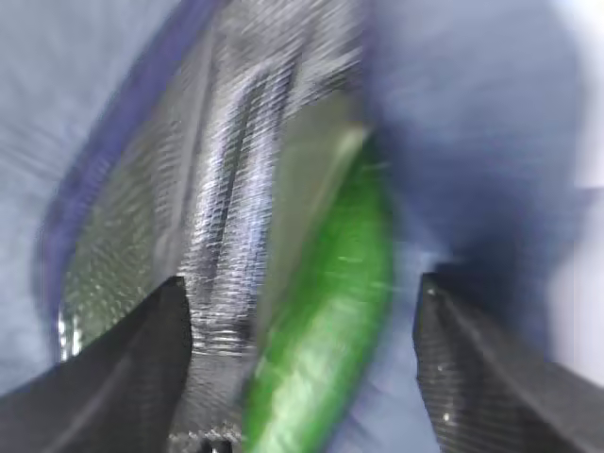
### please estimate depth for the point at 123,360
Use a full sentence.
Seen from the camera, the point at 123,360 lies at a depth of 81 mm.

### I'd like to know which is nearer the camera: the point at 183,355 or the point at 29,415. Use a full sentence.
Out of the point at 183,355 and the point at 29,415, closest to the camera is the point at 29,415.

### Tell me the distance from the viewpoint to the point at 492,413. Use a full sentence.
The photo places the point at 492,413 at a depth of 76 mm.

